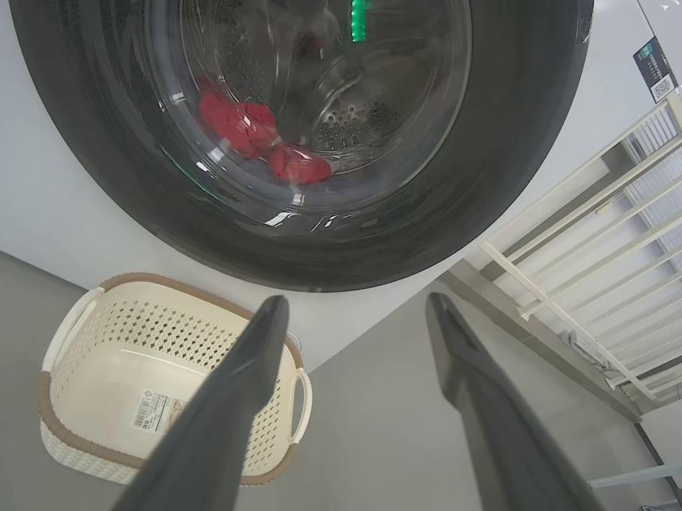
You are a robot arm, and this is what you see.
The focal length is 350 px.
Okay, how far behind point (336, 170) does point (349, 407) sit in centimetres? Answer: 27.3
Say how far point (75, 79) is from point (349, 407). Measure in centimetres. Answer: 66.9
Give me the range from the camera to point (164, 71). Measure in centimetres. Answer: 33.9
Can you tell how far point (75, 79) is from the camera in centimetres? Answer: 30.0
